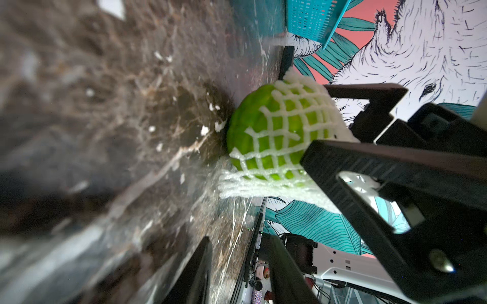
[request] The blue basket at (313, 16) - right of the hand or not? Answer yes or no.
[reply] Yes.
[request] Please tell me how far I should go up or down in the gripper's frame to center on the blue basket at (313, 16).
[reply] Up: 155 mm.
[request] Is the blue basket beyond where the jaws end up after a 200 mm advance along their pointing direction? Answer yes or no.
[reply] Yes.
